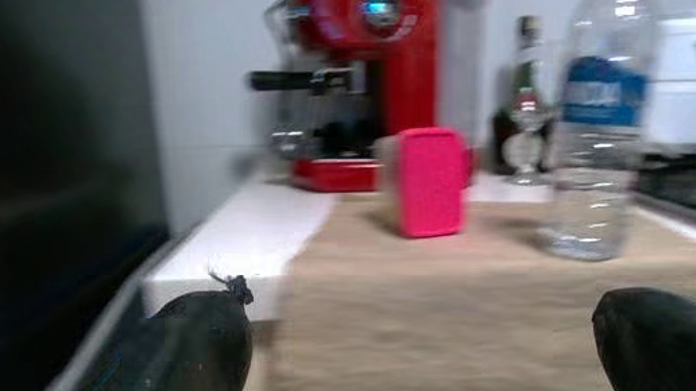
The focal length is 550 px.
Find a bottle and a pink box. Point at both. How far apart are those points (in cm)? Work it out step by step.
Bottle: at (613, 34), depth ≈ 36.5 cm
Pink box: at (432, 171), depth ≈ 46.4 cm
Offset in the image plane ≈ 13.6 cm
Depth offset = 46.4 − 36.5 = 9.9 cm
Straight-line distance = √(offset in the image plane² + depth offset²) = √(13.6² + 9.9²) = 16.8 cm
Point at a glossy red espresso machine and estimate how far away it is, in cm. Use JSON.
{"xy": [387, 37], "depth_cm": 66.8}
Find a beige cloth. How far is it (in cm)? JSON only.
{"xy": [441, 353], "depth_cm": 40.2}
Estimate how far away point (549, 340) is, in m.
0.41
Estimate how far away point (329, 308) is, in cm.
38.9
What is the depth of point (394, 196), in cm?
47.9
